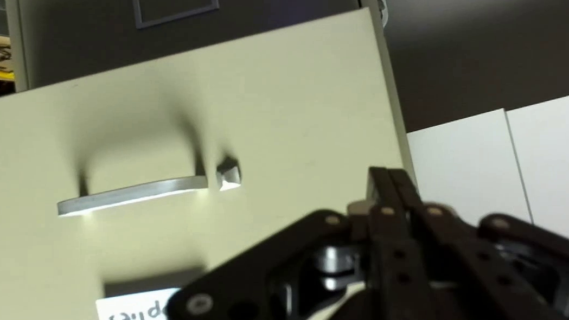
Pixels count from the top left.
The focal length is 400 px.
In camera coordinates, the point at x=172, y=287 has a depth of 26.6 cm.
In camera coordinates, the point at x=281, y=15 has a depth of 37.5 cm.
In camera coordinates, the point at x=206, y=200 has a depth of 26.5 cm.
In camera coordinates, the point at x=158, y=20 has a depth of 40.1 cm.
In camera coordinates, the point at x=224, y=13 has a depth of 38.8 cm.
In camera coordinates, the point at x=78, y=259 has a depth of 28.0 cm.
